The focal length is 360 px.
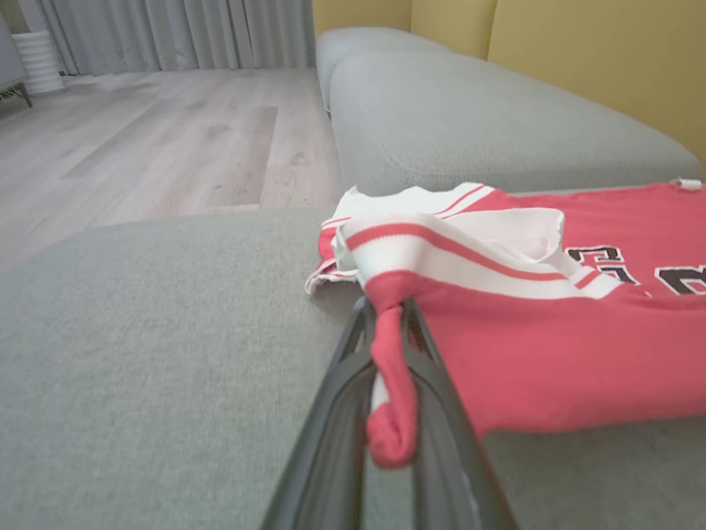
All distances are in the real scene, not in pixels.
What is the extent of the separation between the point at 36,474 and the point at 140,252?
0.173 m

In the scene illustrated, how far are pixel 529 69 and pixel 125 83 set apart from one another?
109.54 inches

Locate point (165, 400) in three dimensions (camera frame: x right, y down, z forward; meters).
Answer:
(-0.086, 0.062, 0.168)

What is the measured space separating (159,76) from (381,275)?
11.632ft

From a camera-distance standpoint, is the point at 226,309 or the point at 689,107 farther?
the point at 689,107

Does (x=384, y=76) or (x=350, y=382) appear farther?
(x=384, y=76)

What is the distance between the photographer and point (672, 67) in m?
0.621

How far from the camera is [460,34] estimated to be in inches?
61.01

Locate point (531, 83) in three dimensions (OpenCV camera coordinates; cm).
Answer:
(43.5, -44.5, 85.1)

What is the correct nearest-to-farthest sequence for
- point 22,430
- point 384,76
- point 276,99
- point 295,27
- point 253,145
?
point 22,430 → point 384,76 → point 253,145 → point 276,99 → point 295,27

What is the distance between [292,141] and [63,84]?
80.47 inches

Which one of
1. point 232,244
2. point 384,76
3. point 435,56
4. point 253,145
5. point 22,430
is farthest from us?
point 253,145

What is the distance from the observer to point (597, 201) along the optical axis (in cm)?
29.5

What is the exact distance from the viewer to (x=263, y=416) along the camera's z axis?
15.7cm

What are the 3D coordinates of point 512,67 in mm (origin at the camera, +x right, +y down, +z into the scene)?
(541, -676, 1193)

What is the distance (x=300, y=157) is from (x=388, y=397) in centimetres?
147.2

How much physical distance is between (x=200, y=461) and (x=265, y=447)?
0.025 meters

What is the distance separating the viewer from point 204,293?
0.232 m

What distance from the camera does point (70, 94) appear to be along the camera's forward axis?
247.7 cm

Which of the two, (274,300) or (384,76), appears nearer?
(274,300)

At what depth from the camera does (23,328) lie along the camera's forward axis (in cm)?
22.3

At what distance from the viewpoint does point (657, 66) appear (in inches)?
25.69

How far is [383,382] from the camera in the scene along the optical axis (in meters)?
0.075
